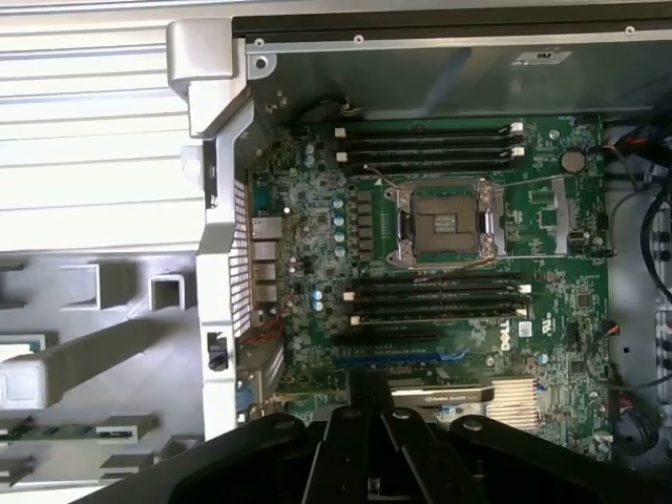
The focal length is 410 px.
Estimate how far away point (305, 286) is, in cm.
36.2
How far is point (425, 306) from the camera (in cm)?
36.0
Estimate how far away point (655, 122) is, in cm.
36.8
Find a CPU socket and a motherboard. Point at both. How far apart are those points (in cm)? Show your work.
CPU socket: at (448, 228), depth ≈ 35.6 cm
Motherboard: at (431, 252), depth ≈ 35.8 cm
Offset across the image ≈ 2.6 cm
Depth offset = 35.8 - 35.6 = 0.2 cm
Straight-line distance = √(offset across the image² + depth offset²) = √(2.6² + 0.2²) = 2.6 cm
